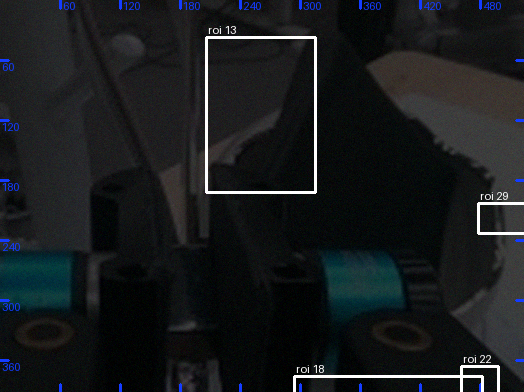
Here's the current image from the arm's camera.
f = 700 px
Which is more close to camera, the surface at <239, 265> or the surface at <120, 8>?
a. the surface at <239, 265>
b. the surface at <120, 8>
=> a
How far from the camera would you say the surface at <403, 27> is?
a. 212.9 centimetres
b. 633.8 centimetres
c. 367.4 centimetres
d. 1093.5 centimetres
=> a
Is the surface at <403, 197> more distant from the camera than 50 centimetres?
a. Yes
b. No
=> b
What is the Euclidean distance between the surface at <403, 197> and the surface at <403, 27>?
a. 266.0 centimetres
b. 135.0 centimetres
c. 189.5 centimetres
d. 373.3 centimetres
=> c
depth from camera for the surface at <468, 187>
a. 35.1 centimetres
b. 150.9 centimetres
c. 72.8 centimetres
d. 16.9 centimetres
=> a
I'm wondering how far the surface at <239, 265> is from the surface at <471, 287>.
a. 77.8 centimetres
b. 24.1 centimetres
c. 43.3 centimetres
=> b
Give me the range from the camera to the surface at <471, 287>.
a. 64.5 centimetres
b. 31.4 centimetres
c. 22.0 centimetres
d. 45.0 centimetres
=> b
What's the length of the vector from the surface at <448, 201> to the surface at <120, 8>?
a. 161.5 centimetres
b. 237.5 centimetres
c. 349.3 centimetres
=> b
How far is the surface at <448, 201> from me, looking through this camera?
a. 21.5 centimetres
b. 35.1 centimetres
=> b
